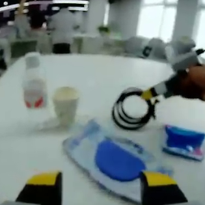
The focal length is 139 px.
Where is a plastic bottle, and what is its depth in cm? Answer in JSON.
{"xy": [34, 86], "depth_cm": 25.0}
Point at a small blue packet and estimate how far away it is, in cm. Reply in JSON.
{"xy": [184, 142], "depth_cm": 30.5}
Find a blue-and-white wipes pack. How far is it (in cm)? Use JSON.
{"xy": [111, 160], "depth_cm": 25.5}
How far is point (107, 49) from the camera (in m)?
3.02
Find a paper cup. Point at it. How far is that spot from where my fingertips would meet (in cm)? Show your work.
Where the fingertips would meet: pixel (97, 169), depth ≈ 12.4 cm
Paper cup: pixel (65, 105), depth ≈ 29.2 cm
Forward = object depth − fingertip depth = 29.2 − 12.4 = 16.8 cm
Right of the fingertips ≈ -7.2 cm
Down from the fingertips ≈ -7.4 cm
Distance = √(forward² + right² + down²) = √(16.8² + (-7.2)² + (-7.4)²) = 19.7 cm
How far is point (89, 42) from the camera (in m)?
2.79
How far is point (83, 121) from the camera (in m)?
0.35
